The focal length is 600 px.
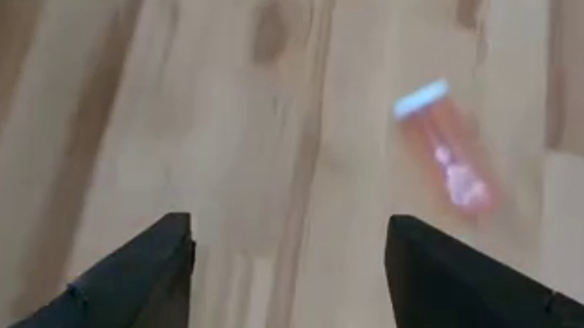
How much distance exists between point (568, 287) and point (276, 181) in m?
0.157

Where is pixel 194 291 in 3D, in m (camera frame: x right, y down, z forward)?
(-0.043, 0.055, 0.262)

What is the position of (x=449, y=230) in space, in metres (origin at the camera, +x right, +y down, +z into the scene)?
(0.076, 0.032, 0.303)

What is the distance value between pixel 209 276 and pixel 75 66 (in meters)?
0.114

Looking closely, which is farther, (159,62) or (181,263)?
(159,62)

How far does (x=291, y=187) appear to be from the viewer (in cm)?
28.6

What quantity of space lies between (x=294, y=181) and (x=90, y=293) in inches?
8.54

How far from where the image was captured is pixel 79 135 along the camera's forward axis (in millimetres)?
264

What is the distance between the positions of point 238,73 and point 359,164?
0.242ft

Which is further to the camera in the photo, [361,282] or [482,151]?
[482,151]

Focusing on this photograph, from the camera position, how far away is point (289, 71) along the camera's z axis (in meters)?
0.300

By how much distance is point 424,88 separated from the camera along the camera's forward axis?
0.316 metres

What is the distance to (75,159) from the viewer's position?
261 mm

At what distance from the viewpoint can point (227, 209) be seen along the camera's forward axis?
10.82 inches

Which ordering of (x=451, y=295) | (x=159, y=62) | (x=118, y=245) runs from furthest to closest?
(x=159, y=62) → (x=118, y=245) → (x=451, y=295)

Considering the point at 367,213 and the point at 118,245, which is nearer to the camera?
the point at 118,245

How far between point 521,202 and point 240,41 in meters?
0.165

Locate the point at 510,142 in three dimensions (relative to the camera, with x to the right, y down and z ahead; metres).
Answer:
(0.114, -0.012, 0.325)

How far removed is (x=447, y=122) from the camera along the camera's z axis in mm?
317

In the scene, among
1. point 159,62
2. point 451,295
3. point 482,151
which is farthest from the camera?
point 482,151

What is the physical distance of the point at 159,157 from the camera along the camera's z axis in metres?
0.272

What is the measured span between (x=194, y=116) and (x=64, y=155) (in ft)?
0.202

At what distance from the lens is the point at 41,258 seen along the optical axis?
247mm
